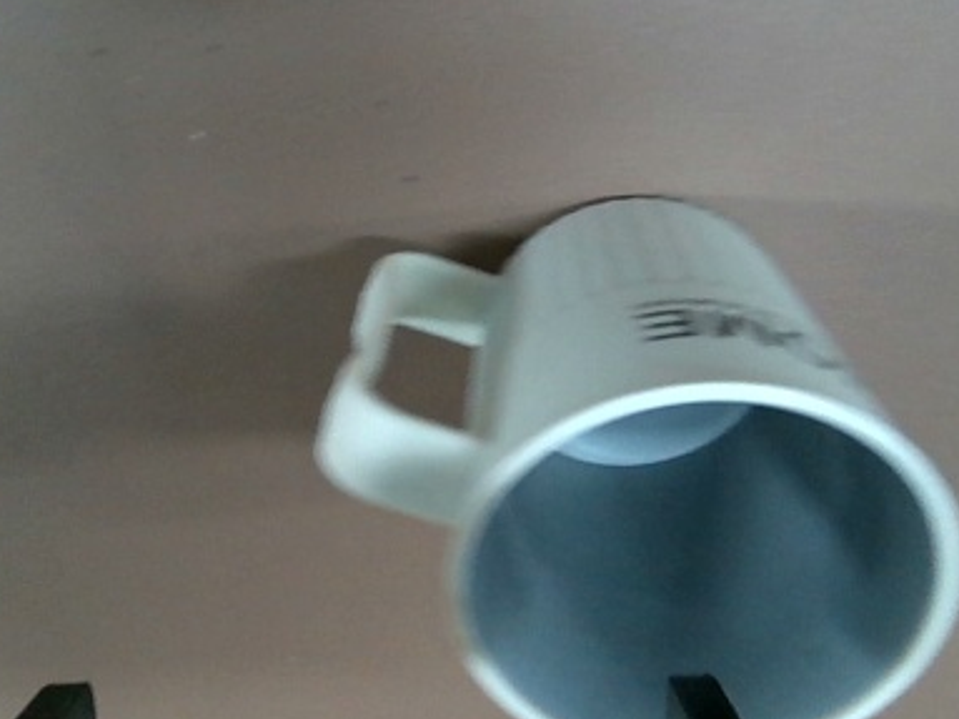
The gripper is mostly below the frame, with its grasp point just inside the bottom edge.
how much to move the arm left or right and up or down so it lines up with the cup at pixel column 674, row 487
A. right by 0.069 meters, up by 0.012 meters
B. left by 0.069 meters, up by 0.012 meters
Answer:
A
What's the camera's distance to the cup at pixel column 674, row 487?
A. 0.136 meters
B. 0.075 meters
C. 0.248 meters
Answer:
C
